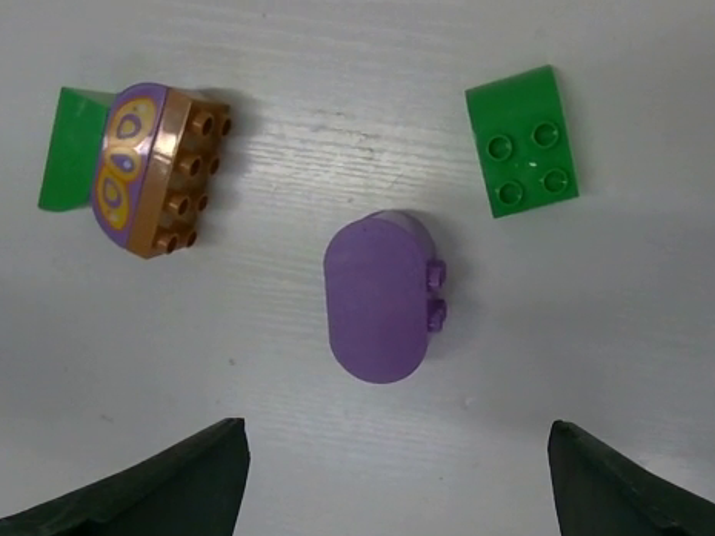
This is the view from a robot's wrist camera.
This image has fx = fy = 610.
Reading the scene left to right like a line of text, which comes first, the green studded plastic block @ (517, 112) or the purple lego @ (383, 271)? the purple lego
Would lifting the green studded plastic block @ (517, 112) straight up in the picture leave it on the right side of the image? yes
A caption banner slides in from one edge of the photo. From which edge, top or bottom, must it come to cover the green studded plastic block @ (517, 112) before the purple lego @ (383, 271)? top
